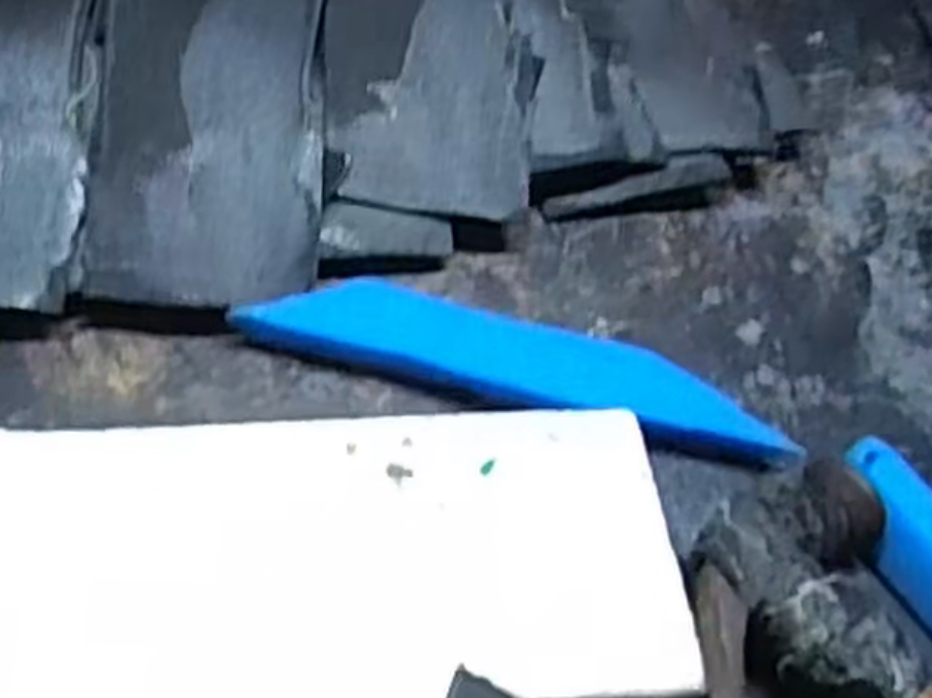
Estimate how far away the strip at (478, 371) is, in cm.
41.7
